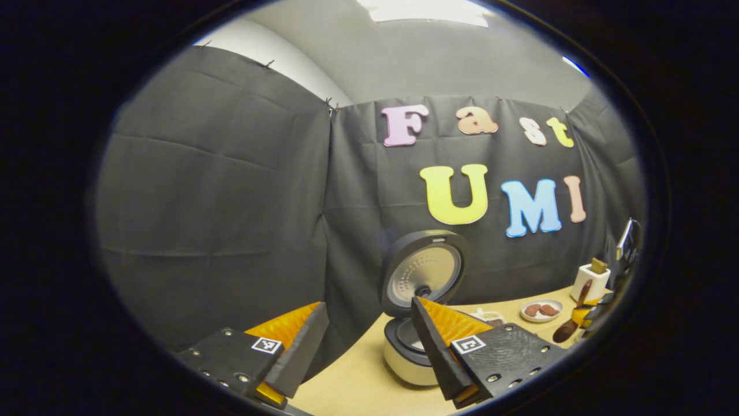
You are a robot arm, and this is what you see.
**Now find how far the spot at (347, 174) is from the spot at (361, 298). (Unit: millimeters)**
About 811 mm

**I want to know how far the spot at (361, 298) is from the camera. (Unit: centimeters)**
About 91.6 cm

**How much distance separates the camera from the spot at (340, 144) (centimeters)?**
About 112.6 cm

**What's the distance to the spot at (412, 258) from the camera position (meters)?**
About 0.399 m

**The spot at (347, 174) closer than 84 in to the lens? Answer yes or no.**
Yes

